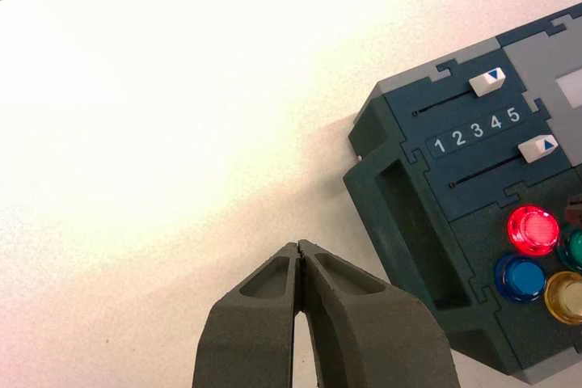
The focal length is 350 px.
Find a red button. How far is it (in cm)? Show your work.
Position in the image: (532, 229)
Endpoints: (518, 252), (545, 210)
Span in pixels = sqrt((545 - 518)^2 + (252 - 210)^2) = 50 px
Real span: about 3.2 cm
Distance = focal length * real span / span in pixels = 350 * 3.2 / 50 = 22.4 cm
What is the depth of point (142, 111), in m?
0.332
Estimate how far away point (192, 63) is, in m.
0.343
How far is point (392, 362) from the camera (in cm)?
6.9
